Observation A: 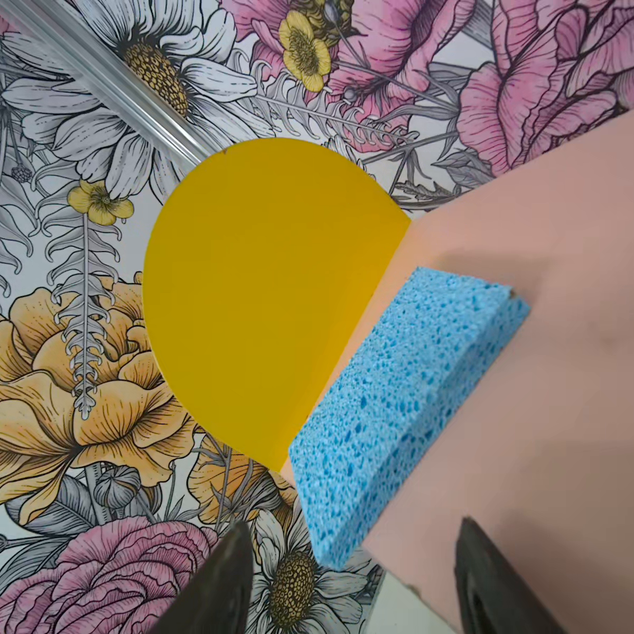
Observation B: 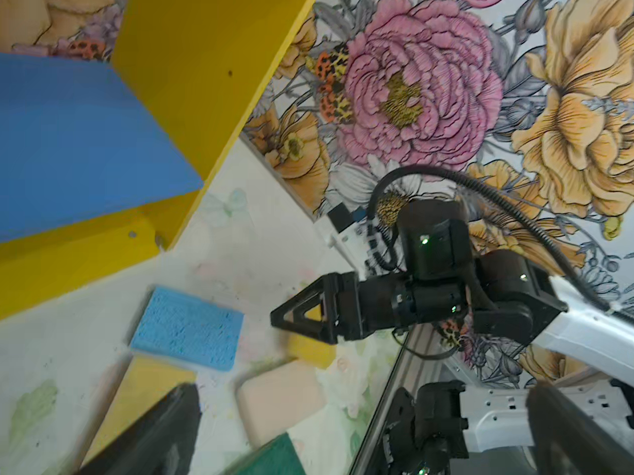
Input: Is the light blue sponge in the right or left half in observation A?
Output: right
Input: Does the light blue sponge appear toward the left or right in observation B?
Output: left
